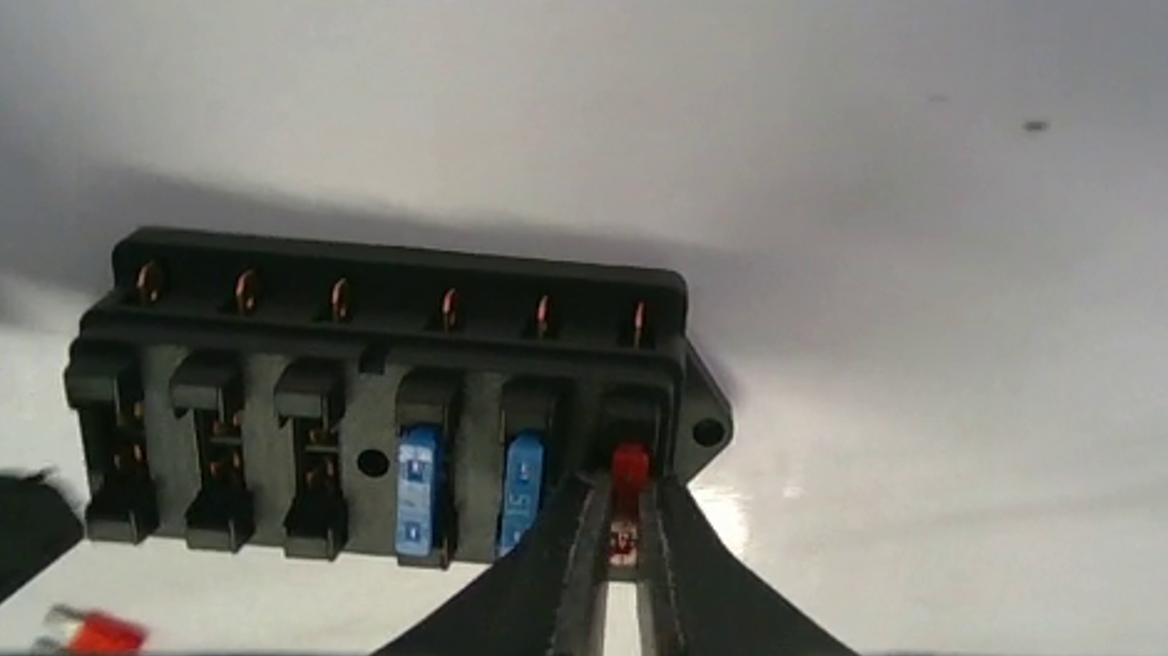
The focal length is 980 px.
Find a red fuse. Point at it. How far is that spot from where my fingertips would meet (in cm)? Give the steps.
Where the fingertips would meet: at (603, 495), depth ≈ 14.9 cm
Red fuse: at (73, 632), depth ≈ 20.4 cm
Ahead = object depth − fingertip depth = 20.4 − 14.9 = 5.5 cm
Right of the fingertips ≈ -11.4 cm
Down from the fingertips ≈ 3.6 cm
Total distance = √(ahead² + right² + down²) = √(5.5² + (-11.4)² + 3.6²) = 13.2 cm
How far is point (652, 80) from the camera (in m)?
0.155
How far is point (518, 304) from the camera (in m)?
0.154
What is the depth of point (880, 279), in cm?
16.7
